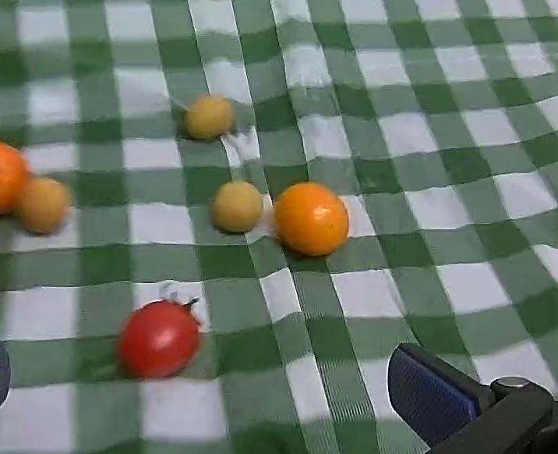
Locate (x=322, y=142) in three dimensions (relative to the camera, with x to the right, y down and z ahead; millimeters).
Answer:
(27, -51, 353)

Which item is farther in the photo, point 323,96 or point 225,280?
point 323,96

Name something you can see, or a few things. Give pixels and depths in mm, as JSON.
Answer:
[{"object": "checkered cloth", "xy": [440, 37], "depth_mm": 398}]

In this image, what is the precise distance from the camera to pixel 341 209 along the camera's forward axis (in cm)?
28.7

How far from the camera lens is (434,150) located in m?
0.35

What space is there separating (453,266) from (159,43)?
9.51 inches

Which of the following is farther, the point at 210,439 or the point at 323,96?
the point at 323,96

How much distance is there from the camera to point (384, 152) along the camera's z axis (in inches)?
13.86

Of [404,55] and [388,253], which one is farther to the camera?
[404,55]

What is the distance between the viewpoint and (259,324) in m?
0.26

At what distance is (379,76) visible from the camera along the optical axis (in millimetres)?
382

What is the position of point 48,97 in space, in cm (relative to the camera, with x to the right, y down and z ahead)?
(-15.0, -8.5, 35.4)

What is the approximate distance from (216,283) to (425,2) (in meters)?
0.27

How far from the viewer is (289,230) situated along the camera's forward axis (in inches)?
11.34

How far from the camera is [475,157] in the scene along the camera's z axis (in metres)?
0.35

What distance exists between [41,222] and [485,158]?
10.35 inches

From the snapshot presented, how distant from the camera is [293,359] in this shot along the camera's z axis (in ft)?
0.80

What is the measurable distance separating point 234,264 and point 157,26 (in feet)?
0.64
